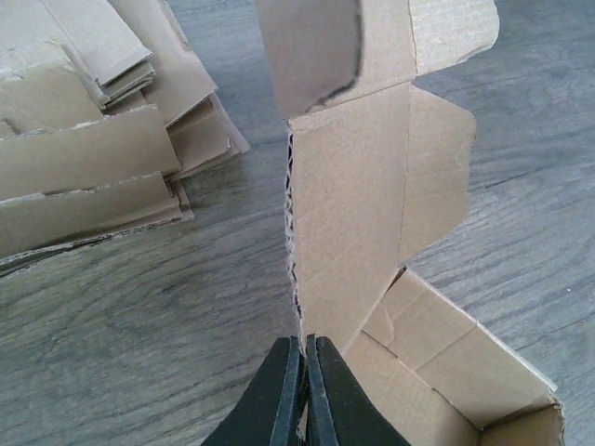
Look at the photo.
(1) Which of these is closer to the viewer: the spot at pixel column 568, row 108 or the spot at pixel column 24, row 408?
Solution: the spot at pixel column 24, row 408
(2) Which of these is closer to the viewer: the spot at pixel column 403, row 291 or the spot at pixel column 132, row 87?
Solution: the spot at pixel column 403, row 291
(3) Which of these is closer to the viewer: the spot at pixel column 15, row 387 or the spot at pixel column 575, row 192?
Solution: the spot at pixel column 15, row 387
